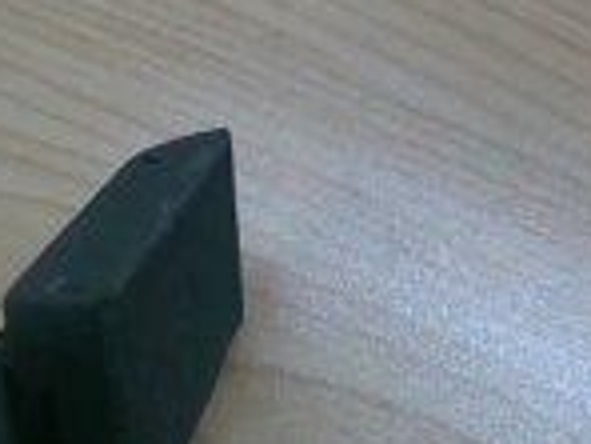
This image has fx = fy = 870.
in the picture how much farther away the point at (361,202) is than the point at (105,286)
4.7 cm
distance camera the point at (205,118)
12.4 cm
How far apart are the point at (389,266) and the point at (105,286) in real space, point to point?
5.0 cm
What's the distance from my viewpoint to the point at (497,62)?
12.0 cm
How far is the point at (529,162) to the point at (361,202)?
2.3 cm
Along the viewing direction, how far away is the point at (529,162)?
11.3 cm
